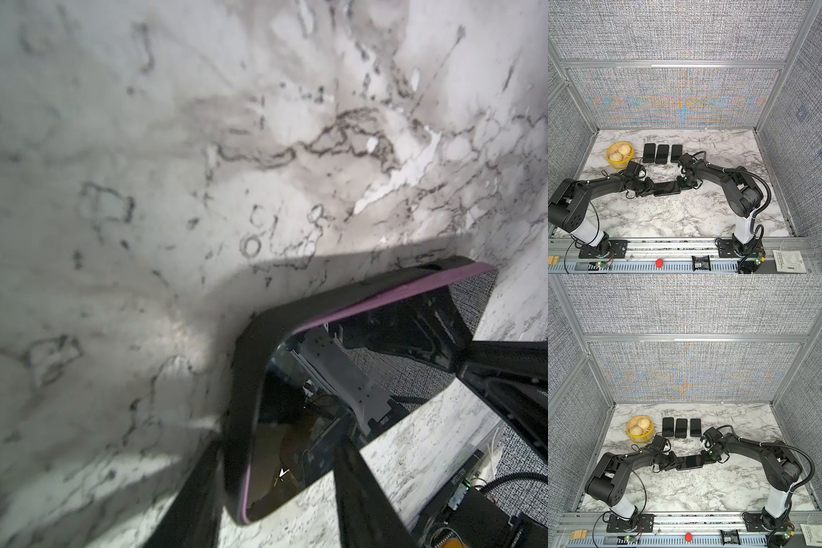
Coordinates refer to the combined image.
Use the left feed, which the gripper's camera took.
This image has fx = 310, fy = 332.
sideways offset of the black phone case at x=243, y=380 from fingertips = Left: 8 millimeters.
